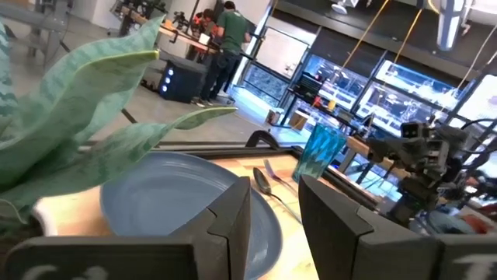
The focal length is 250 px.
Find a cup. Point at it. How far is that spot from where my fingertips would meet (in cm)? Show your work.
Where the fingertips would meet: at (274, 186), depth ≈ 11.0 cm
Cup: at (327, 141), depth ≈ 62.5 cm
Forward = object depth - fingertip depth = 62.5 - 11.0 = 51.5 cm
Right of the fingertips ≈ 18.0 cm
Down from the fingertips ≈ -2.3 cm
Straight-line distance = √(forward² + right² + down²) = √(51.5² + 18.0² + (-2.3)²) = 54.6 cm
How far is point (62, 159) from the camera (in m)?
0.145
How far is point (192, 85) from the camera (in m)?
3.528
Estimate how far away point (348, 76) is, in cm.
444.9
